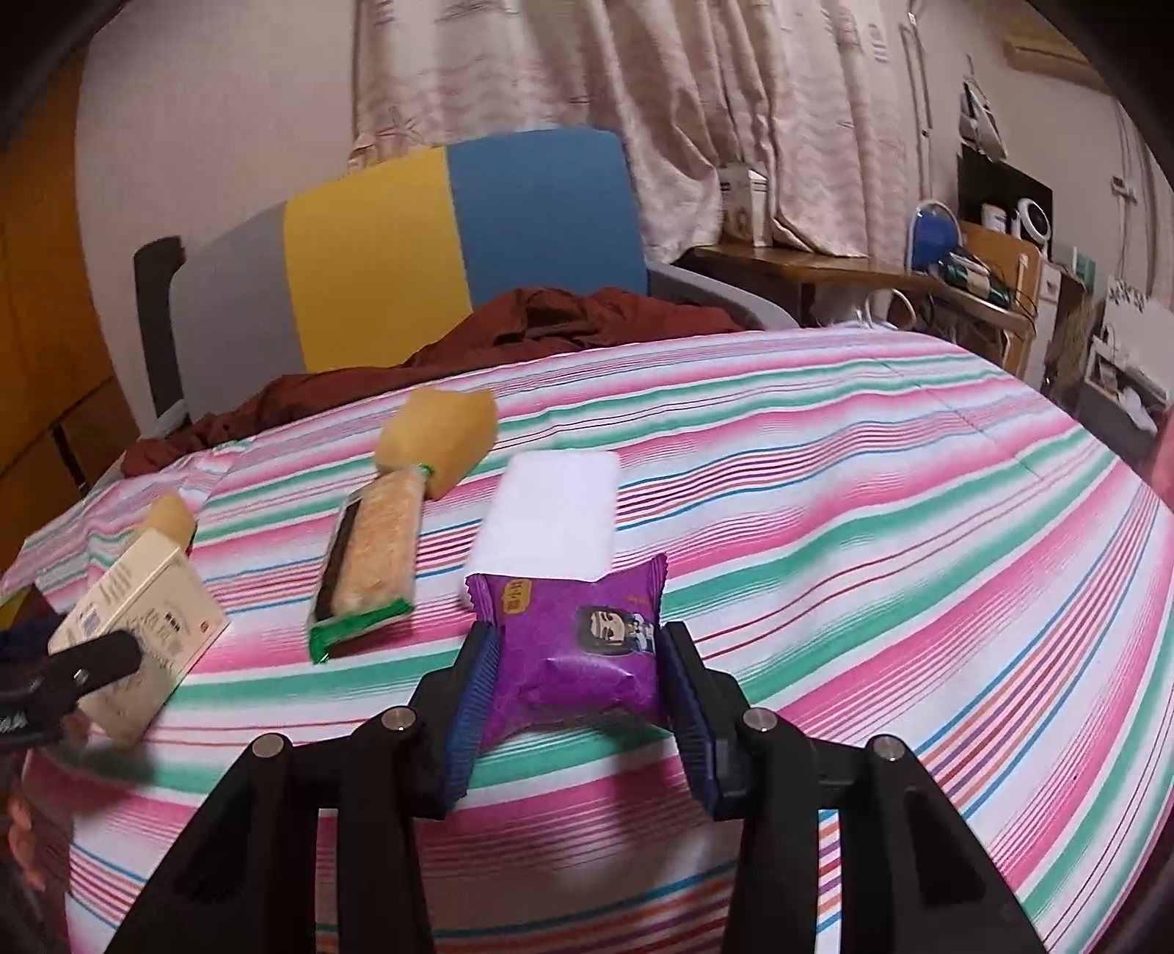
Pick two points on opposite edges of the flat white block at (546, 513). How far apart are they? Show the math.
Real size: about 5.8 cm
Edges: (487, 510), (615, 517)
Size in the image = sqrt((615 - 487)^2 + (517 - 510)^2) = 128 px
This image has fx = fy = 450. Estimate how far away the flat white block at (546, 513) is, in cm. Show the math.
Depth = focal length * real size / size in the image = 450 * 5.8 / 128 = 20.4 cm
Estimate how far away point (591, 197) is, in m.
0.777
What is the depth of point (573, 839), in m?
0.103
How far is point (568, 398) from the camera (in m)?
0.331
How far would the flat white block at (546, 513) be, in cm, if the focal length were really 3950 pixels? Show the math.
Depth = focal length * real size / size in the image = 3950 * 5.8 / 128 = 179.0 cm
